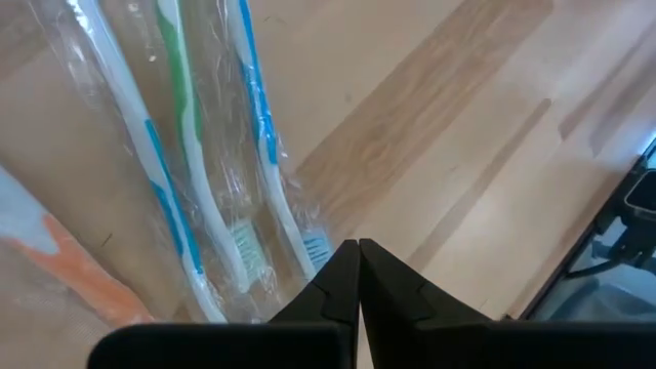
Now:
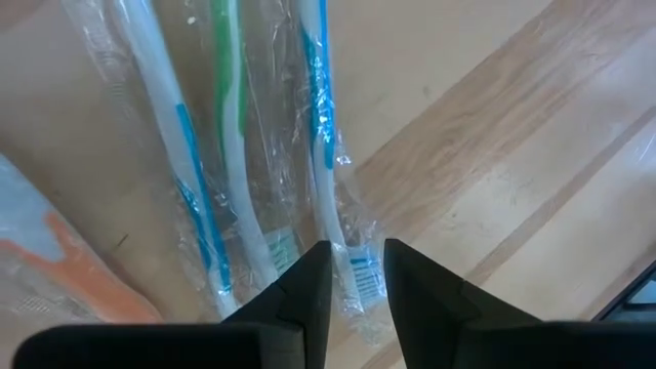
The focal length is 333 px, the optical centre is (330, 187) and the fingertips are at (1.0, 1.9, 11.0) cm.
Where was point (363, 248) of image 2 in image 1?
[313, 230]
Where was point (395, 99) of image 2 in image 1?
[322, 106]
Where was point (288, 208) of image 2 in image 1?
[243, 199]
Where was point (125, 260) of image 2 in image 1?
[111, 256]
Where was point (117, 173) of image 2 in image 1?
[99, 179]
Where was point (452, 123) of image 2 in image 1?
[375, 123]
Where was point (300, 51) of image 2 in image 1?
[238, 75]
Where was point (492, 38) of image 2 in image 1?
[397, 53]
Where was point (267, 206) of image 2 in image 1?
[224, 198]
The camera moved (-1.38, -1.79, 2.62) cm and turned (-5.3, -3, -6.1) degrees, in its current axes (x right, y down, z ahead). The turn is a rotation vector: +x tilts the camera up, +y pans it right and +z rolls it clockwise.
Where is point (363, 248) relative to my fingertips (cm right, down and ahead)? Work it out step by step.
In image 1: (313, 230)
Lens distortion: small
With the camera's turn undone = (313, 230) rotated by (5.3, 3, 6.1) degrees = (328, 198)
Parallax in y = 198 - 248 = -50 px
Pixels from centre = 198 - 187 = 11 px
Depth = (focal length * move down - pixels from centre * move ahead) / parallax = (333 * (-1.79) - 11 * 2.62) / (-50) = (-596.07 - 28.82) / (-50) = -624.89 / (-50) = 12.5 cm
Right of the camera = (x - centre x) * depth / focal length = (363 - 330) * 12.5 / 333 = 1.2 cm
Down from the camera = (y - centre y) * depth / focal length = (248 - 187) * 12.5 / 333 = 2.3 cm
Offset = (right, down, depth) - fingertips = (1.2, 2.3, 12.5) - (1.0, 1.9, 11.0) = (0.2, 0.4, 1.5) cm
If I closed now, would that point be between the fingertips? maybe
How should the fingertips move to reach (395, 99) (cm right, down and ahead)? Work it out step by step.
In image 1: (322, 106)
Lens distortion: small
With the camera's turn undone = (322, 106) rotated by (5.3, 3, 6.1) degrees = (350, 73)
Parallax in x = 350 - 395 = -45 px
Pixels from centre = 350 - 330 = 20 px
Depth = (focal length * move right - pixels from centre * move ahead) / parallax = (333 * (-1.38) - 20 * 2.62) / (-45) = (-459.54 - 52.4) / (-45) = -511.94 / (-45) = 11.4 cm
Right of the camera = (x - centre x) * depth / focal length = (395 - 330) * 11.4 / 333 = 2.2 cm
Down from the camera = (y - centre y) * depth / focal length = (99 - 187) * 11.4 / 333 = -3.0 cm
Offset = (right, down, depth) - fingertips = (2.2, -3.0, 11.4) - (1.0, 1.9, 11.0) = (1.2, -4.9, 0.4) cm
If I closed now, would that point be between the fingertips? no
